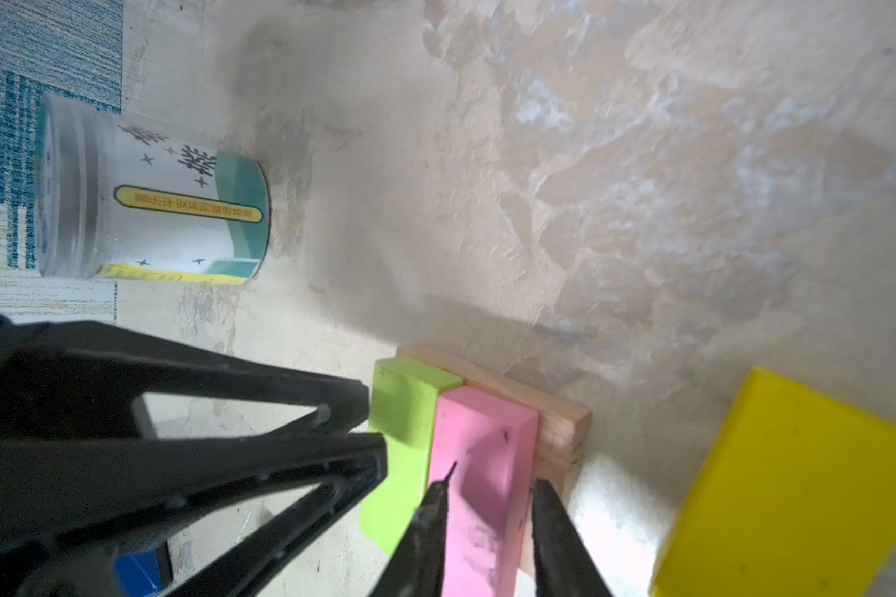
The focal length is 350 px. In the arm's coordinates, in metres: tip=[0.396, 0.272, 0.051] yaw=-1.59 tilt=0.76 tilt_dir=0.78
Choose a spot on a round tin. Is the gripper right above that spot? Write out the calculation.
Round tin: pixel (160, 204)
Going straight down, the gripper lands at: (491, 501)
Gap right in the image ≈ -0.182 m
Gap up in the image ≈ 0.103 m
Image right, in the arm's axes = (cos(yaw), sin(yaw)) = (cos(-1.59), sin(-1.59)) = (-0.019, -1.000)
Image up, in the arm's axes = (-sin(yaw), cos(yaw)) = (1.000, -0.019)
Move = gap right × image right + gap up × image up = -0.182 × (-0.019, -1.000) + 0.103 × (1.000, -0.019) = (0.106, 0.180) m
New position = tip + move = (0.396, 0.272) + (0.106, 0.180) = (0.502, 0.452) m
Distance to move = √(0.106² + 0.180²) = 0.209 m
Lined up (within 0.02 m)? 0.209 ≥ 0.02, so no
